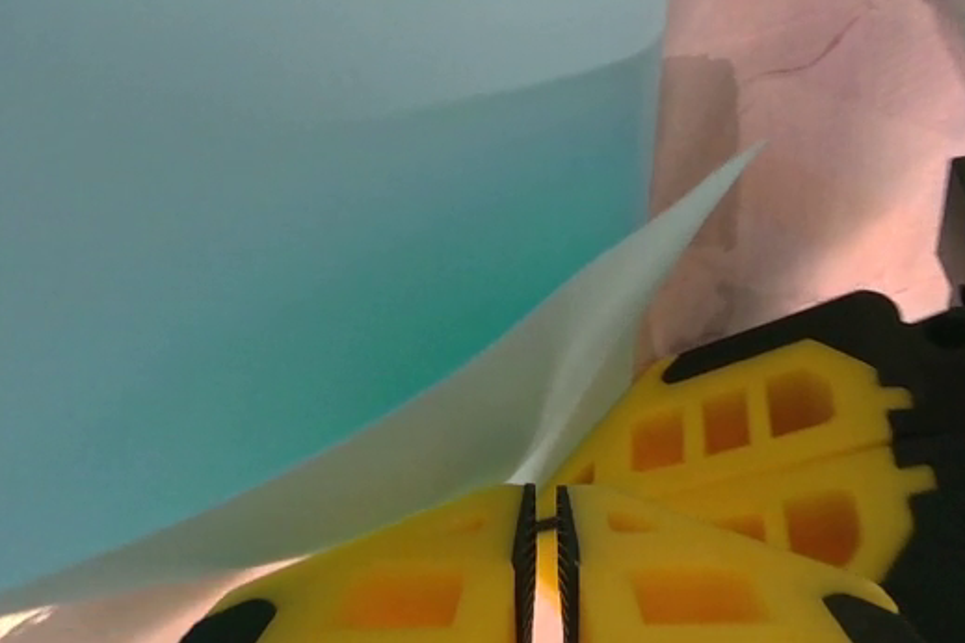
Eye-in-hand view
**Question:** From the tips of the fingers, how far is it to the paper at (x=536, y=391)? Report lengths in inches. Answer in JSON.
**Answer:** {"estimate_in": 0.8}

